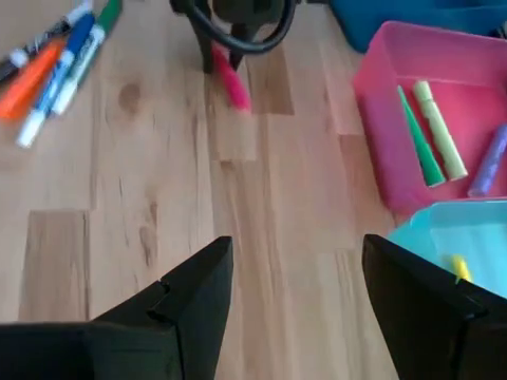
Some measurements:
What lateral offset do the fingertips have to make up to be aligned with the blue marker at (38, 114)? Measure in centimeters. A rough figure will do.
19 centimeters left.
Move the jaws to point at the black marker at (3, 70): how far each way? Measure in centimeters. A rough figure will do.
22 centimeters left, then 5 centimeters up.
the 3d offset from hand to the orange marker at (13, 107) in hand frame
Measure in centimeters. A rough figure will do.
21 centimeters left, then 2 centimeters up, then 17 centimeters forward.
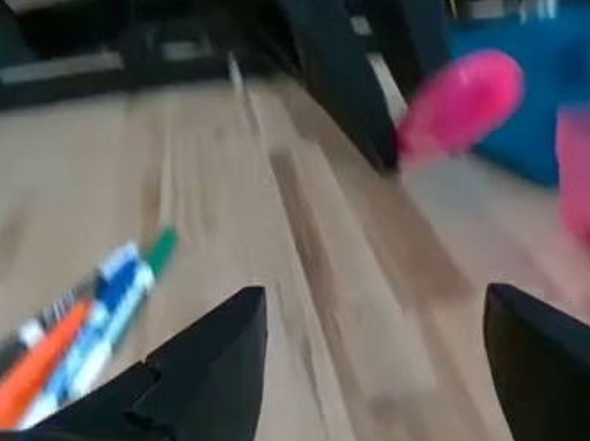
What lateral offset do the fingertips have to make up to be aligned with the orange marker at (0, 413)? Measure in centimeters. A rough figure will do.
16 centimeters left.
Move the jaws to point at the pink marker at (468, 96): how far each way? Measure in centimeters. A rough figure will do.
2 centimeters right, then 4 centimeters up.
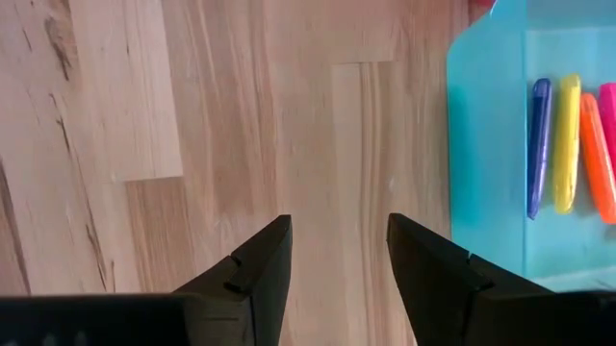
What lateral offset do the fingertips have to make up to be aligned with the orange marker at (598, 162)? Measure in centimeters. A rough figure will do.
17 centimeters right.
